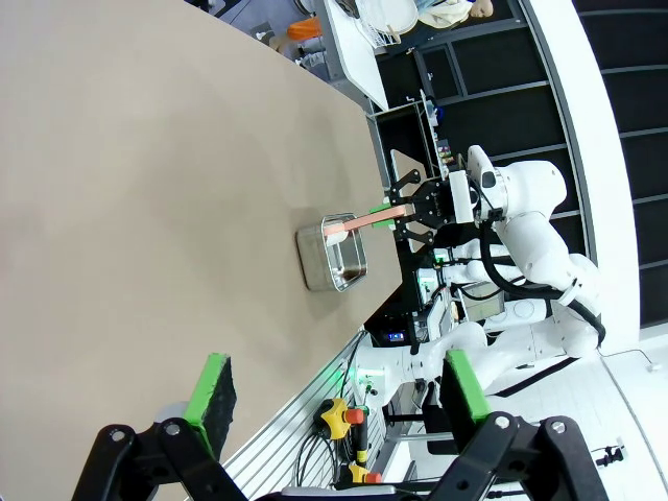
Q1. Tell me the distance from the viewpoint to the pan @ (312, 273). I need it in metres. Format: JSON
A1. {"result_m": 0.611}

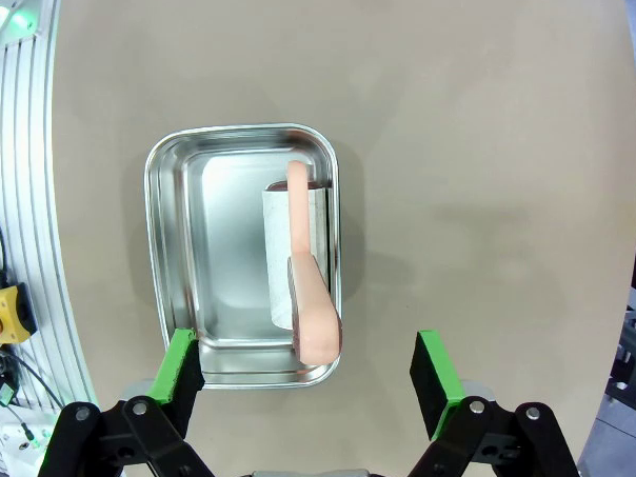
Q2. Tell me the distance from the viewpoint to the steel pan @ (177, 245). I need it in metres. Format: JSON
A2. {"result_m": 0.284}

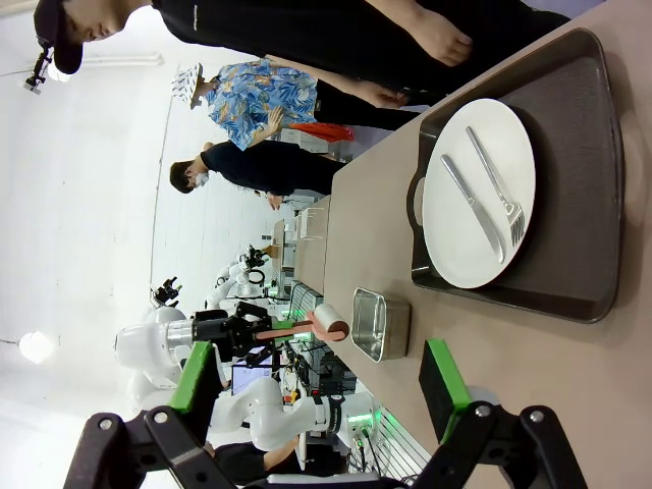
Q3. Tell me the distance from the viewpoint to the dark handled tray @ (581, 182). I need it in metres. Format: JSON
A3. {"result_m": 0.310}

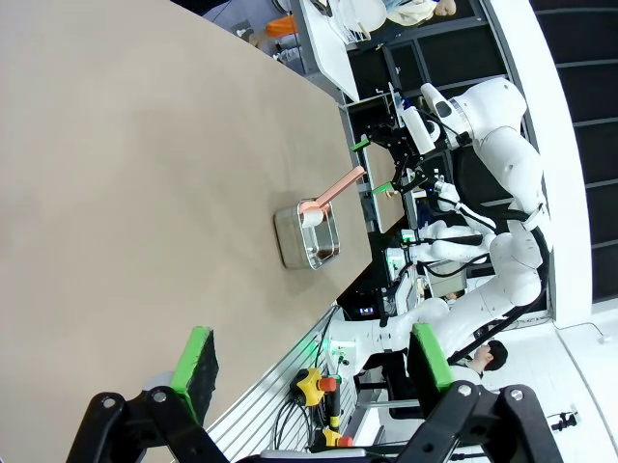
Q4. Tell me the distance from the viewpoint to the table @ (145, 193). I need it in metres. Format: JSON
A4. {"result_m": 0.357}

